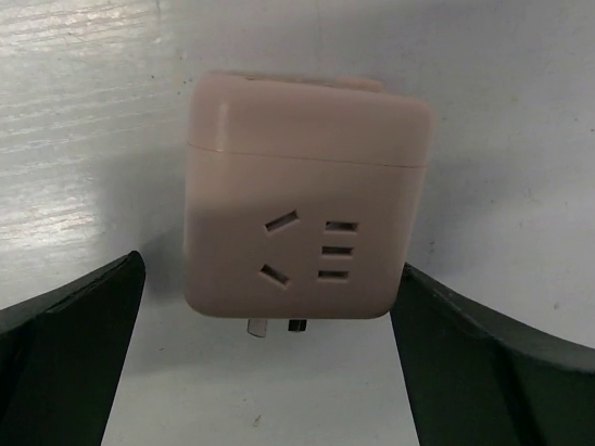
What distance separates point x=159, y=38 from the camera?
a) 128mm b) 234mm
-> a
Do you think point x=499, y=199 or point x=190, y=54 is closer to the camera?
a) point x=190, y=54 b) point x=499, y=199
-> a
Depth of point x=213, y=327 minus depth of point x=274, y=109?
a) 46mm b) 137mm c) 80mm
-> c
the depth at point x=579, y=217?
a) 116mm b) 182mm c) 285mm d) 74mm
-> b
